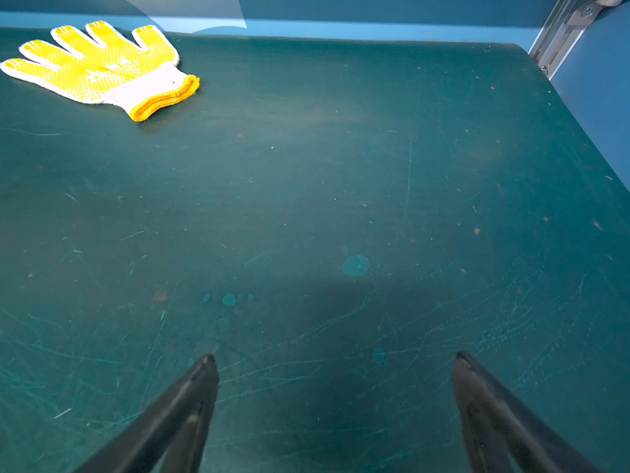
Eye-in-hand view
Find which of the spot at pixel (352, 222) and the spot at pixel (219, 404) lies farther from the camera.
The spot at pixel (352, 222).
quick check: the spot at pixel (67, 170) or the spot at pixel (196, 28) closer to cam?
The spot at pixel (67, 170) sits closer.
What's the camera's distance to the spot at pixel (24, 131)?
Somewhere near 26.4 cm.
